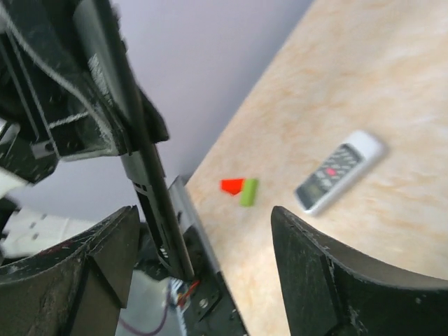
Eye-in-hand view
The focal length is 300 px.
> If we only count the gripper's forward direction, how far is the remote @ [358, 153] from the fingertips? No need to be exact.
~189 millimeters
> Is the remote to your left, gripper-wise? (Y/N)
N
